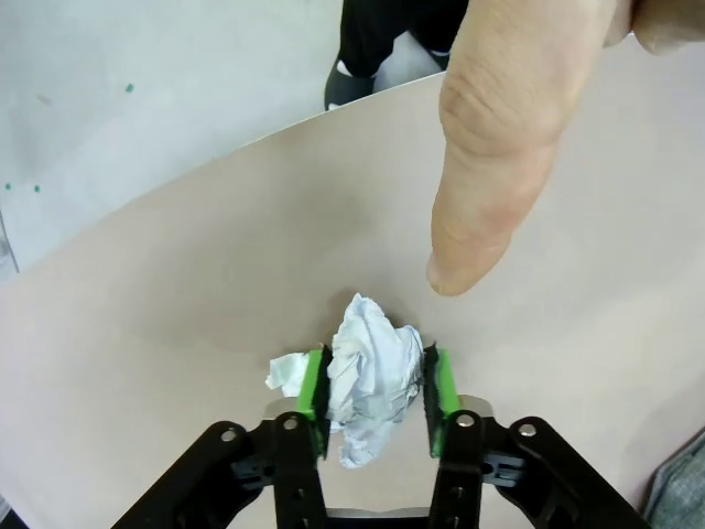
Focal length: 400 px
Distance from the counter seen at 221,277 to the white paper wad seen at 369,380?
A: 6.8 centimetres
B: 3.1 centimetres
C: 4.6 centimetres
A
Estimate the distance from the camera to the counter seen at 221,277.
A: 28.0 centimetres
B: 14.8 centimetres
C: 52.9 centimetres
B
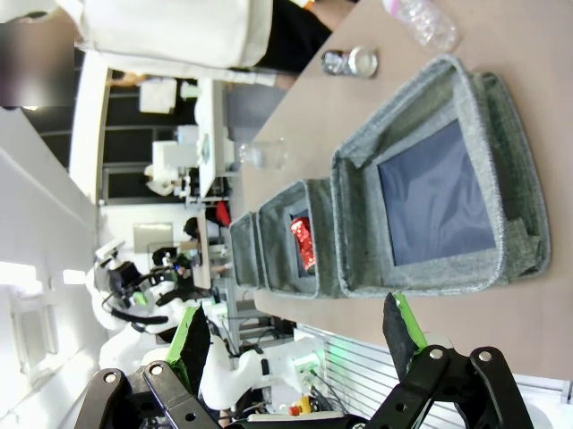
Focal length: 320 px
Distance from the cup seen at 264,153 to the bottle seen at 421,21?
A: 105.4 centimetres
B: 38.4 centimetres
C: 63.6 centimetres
C
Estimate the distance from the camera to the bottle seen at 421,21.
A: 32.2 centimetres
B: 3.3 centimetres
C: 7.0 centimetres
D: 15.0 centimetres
A
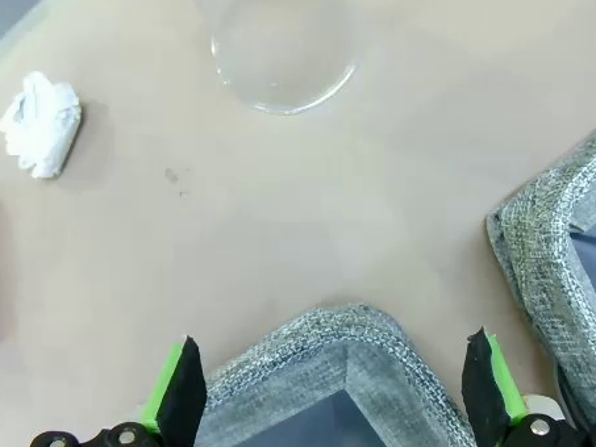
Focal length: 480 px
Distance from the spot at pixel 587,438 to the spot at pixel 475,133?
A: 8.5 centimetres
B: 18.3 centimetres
B
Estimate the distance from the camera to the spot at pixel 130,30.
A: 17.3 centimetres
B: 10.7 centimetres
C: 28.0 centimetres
C
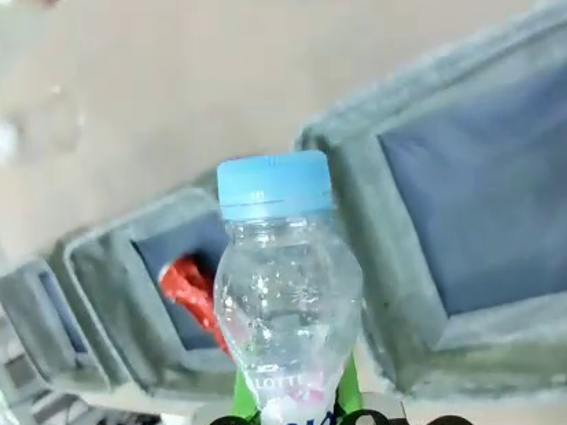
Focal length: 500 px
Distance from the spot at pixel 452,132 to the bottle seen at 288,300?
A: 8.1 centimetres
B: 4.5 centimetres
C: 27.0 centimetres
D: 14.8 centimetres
C
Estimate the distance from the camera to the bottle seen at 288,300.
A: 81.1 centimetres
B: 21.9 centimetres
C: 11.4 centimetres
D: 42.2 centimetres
C
